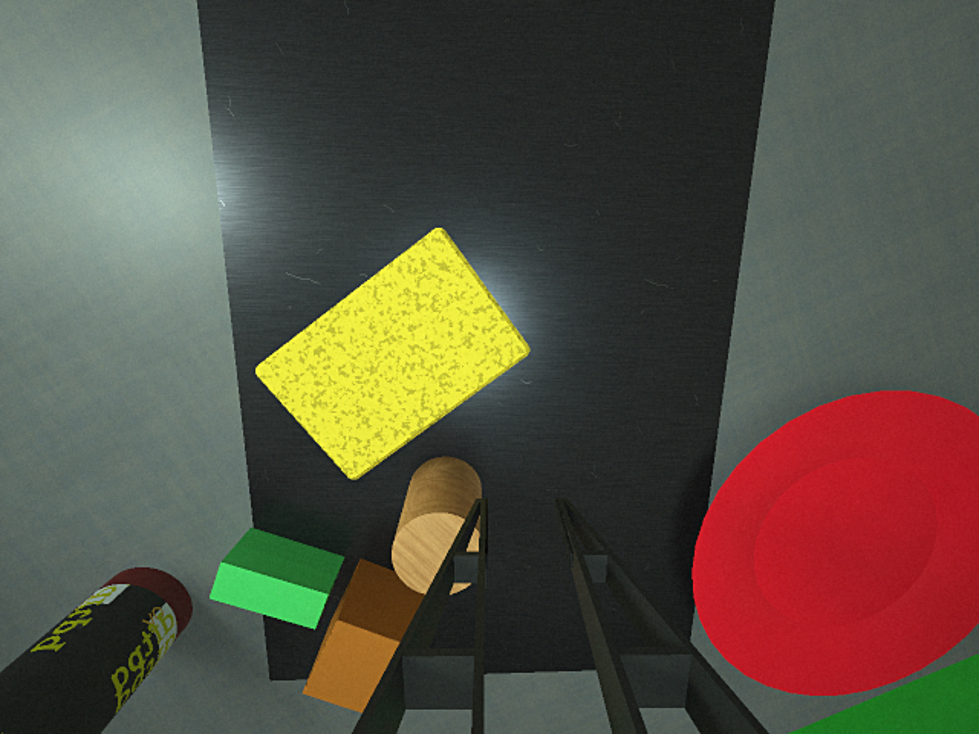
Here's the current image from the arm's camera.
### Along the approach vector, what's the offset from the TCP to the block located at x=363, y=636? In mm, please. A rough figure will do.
About 61 mm along the axis.

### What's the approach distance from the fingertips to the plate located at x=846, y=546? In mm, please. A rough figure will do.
Something like 122 mm.

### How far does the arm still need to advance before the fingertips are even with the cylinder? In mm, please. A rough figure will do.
52 mm along the approach axis.

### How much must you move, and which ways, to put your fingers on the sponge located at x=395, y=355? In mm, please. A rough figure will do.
Estimate: 56 mm left, 32 mm up and 80 mm forward.

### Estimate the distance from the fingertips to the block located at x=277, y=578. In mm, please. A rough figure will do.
About 173 mm.

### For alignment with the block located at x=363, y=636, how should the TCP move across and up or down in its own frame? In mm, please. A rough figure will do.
That's 76 mm left and 113 mm down.

